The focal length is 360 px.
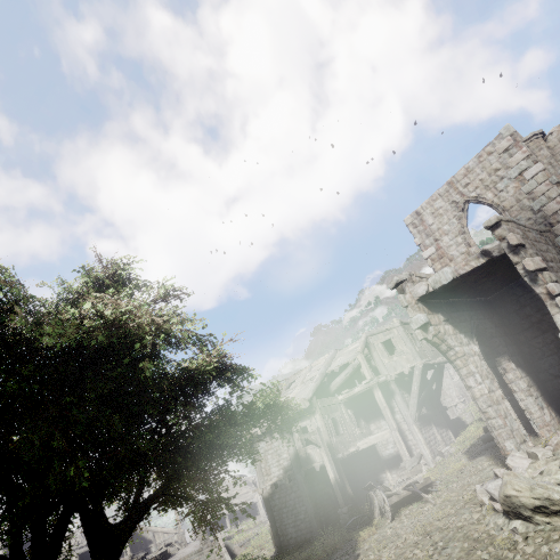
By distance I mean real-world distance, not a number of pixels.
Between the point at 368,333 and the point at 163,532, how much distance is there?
37334mm

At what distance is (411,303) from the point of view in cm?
1157

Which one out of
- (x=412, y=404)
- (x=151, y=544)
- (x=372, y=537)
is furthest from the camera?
(x=151, y=544)

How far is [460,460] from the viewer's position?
15681 millimetres

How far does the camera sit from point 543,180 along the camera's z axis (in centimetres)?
1347

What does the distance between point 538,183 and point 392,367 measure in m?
12.4

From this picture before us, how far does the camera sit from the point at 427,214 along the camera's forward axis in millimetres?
17487

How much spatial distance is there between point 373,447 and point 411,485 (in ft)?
27.8

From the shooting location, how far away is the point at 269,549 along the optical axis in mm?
23882

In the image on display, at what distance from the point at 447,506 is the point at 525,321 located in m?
7.89

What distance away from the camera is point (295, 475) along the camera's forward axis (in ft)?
60.8

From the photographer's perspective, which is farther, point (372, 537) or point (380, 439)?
point (380, 439)

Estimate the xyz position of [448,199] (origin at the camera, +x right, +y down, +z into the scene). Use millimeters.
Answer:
(7951, -3734, 16609)

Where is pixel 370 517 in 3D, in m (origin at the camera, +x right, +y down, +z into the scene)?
(3.71, 9.69, 14.09)

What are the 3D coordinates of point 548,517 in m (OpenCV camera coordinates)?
(5.18, 4.59, 6.37)

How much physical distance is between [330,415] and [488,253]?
40.9 ft

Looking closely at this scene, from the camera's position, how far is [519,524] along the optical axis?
690 centimetres

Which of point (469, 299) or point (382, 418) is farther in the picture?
point (382, 418)

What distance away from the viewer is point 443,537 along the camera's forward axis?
8530 mm

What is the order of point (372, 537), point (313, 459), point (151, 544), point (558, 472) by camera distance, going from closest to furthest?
point (558, 472), point (372, 537), point (313, 459), point (151, 544)

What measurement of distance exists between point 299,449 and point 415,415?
23.0 ft

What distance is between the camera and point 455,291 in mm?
12286

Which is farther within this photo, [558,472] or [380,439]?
[380,439]
